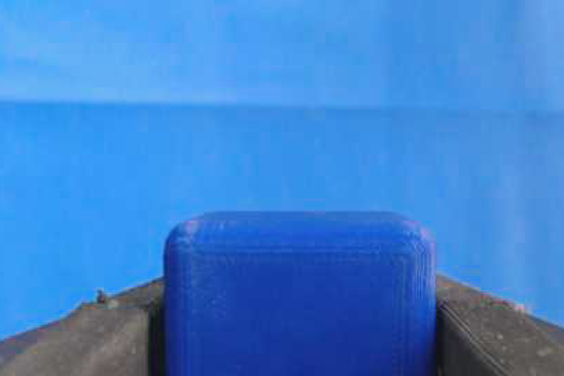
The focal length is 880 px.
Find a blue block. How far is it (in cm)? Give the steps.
Location: (300, 343)
Opposite edges: (164, 344), (435, 344)
Apparent size = 435 - 164 = 271 px
Physical size ~ 4.2 cm
Distance from the camera = focal length * physical size / apparent size = 880 * 4.2 / 271 = 13.6 cm
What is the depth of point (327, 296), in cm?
13.4
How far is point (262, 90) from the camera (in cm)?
37.9
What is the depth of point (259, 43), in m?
0.381
